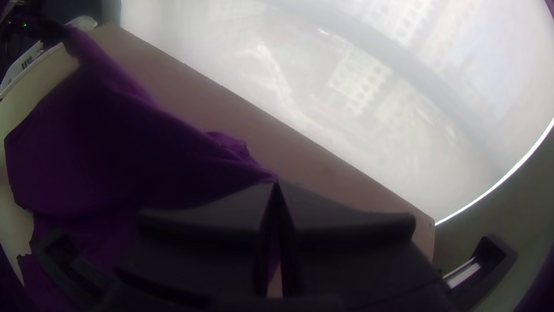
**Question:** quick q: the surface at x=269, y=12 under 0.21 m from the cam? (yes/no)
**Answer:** No.

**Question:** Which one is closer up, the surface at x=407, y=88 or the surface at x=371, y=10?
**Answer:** The closer one is the surface at x=371, y=10.

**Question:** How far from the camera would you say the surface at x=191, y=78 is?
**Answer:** 0.38 m from the camera.

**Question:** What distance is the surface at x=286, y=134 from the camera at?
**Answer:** Depth: 0.35 m.

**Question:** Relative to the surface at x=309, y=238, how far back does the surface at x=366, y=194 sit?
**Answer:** Approximately 0.28 m.

